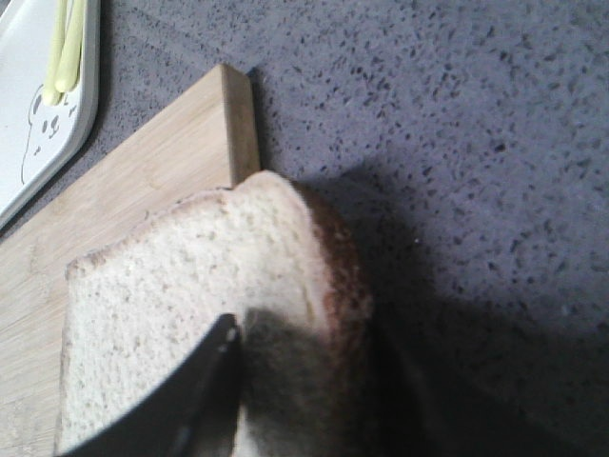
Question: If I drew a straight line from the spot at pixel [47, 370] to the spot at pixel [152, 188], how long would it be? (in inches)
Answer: 4.3 in

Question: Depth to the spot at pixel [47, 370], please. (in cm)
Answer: 23.2 cm

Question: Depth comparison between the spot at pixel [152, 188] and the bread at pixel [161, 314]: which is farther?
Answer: the spot at pixel [152, 188]

